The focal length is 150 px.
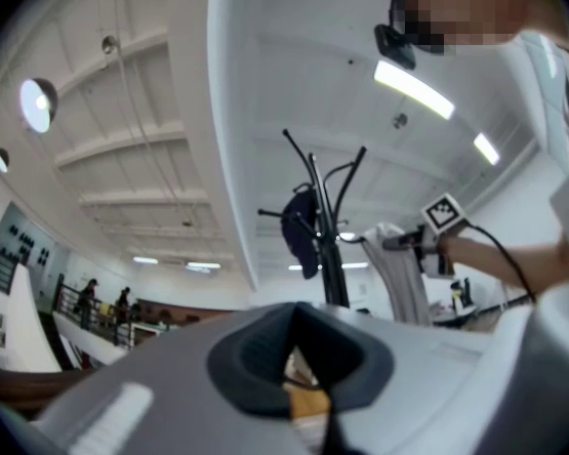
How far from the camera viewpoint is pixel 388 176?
3039 mm

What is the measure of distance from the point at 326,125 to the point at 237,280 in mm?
5789

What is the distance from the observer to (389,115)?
75.40 inches

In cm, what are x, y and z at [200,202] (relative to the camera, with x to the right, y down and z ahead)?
(-193.0, -57.2, 331.0)

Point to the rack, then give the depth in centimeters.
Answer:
(326,261), 35.3 centimeters

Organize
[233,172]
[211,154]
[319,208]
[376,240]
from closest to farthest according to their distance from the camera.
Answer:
[376,240]
[319,208]
[211,154]
[233,172]

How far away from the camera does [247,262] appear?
2.849 m

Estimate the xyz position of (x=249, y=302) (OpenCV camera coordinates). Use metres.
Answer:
(-1.323, 2.821, 5.424)

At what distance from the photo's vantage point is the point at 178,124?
2038 millimetres

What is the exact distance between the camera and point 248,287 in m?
5.754

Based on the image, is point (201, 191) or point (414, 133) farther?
point (201, 191)

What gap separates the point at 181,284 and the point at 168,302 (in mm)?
868

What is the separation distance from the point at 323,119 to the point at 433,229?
102.42 inches

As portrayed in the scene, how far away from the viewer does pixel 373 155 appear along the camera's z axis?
2612 millimetres

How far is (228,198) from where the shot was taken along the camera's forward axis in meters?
1.356

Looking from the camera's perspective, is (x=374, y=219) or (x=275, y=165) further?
(x=374, y=219)

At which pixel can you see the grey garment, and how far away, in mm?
[401,276], 280 mm

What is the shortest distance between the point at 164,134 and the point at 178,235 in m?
3.015

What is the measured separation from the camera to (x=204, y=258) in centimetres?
532.1
